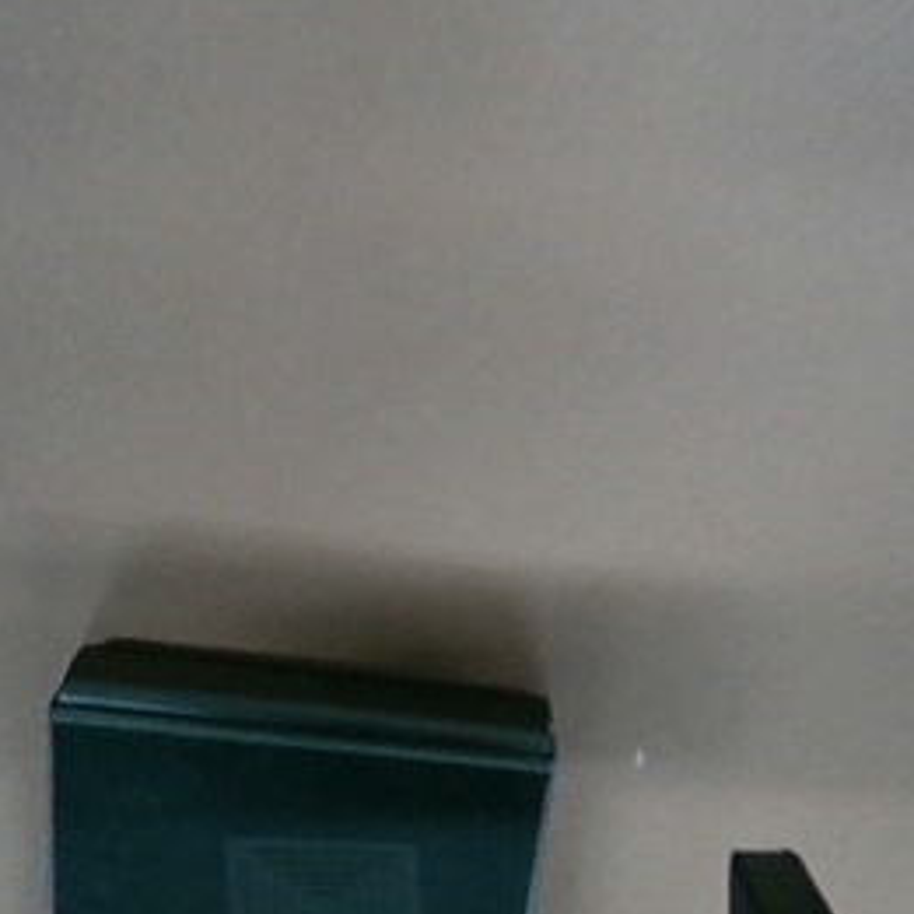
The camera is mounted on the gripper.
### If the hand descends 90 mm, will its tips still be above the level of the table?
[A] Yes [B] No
B

